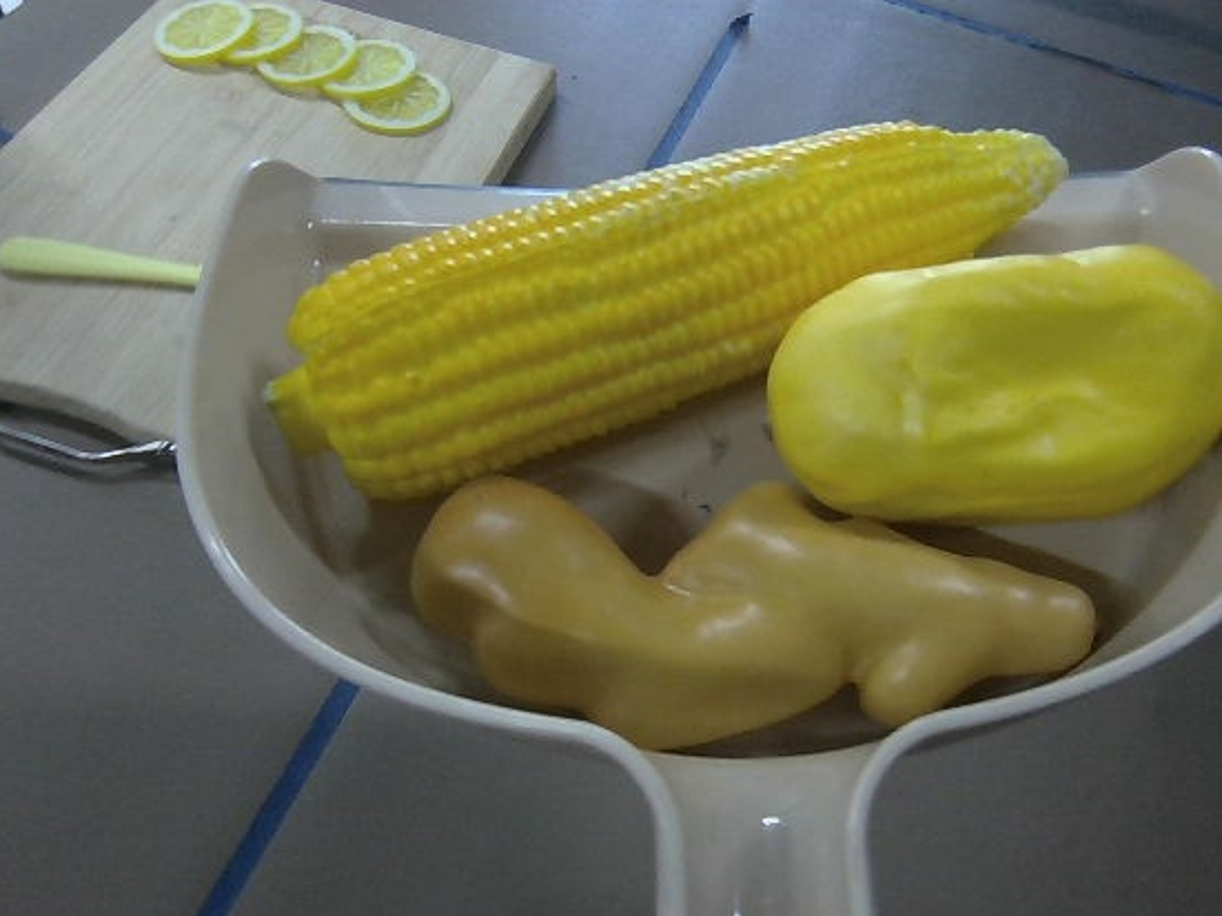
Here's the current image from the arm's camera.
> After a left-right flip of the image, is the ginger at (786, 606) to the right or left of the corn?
left
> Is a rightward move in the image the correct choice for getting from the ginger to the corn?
no
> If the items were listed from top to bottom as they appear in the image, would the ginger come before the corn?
no
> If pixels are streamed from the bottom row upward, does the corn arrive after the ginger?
yes
